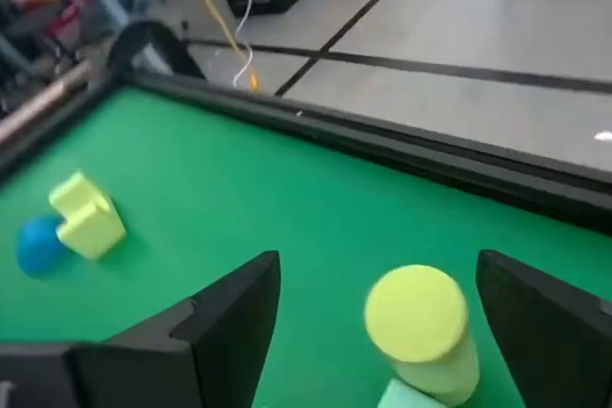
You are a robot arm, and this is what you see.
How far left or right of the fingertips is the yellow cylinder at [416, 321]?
Roughly 0.4 in to the right.

